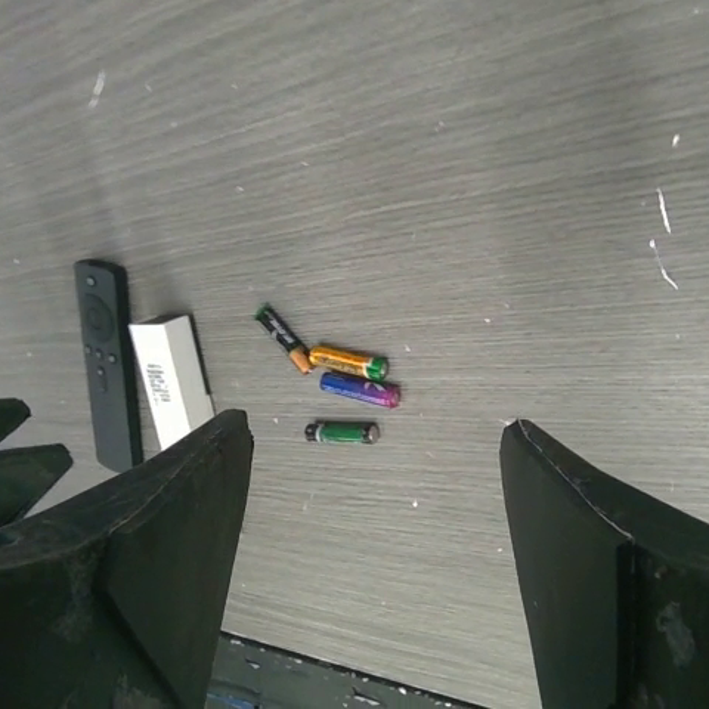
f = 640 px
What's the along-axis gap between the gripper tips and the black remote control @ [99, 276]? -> 0.207 metres
